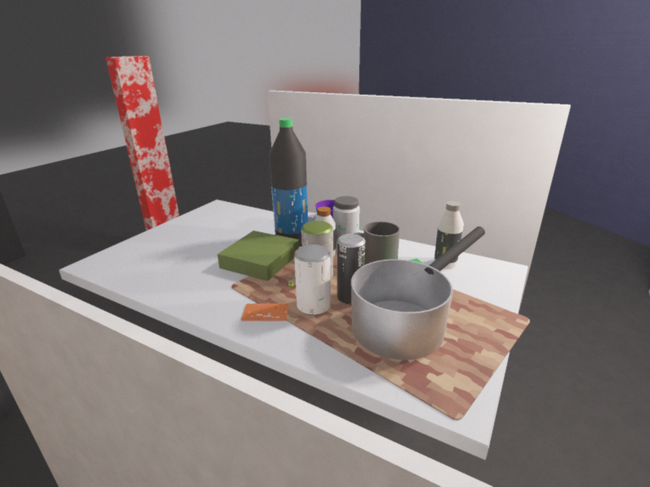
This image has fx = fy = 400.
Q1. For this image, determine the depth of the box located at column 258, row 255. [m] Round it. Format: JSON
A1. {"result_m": 0.90}

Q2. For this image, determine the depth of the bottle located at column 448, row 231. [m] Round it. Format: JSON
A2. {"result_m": 0.87}

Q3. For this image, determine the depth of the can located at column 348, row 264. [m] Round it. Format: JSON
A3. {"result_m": 0.75}

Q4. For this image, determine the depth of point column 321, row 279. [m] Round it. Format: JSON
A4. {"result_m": 0.73}

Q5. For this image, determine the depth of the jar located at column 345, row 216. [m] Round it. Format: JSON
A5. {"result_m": 0.94}

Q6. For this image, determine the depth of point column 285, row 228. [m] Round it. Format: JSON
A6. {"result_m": 0.99}

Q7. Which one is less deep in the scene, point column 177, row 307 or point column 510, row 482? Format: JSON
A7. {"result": "point column 177, row 307"}

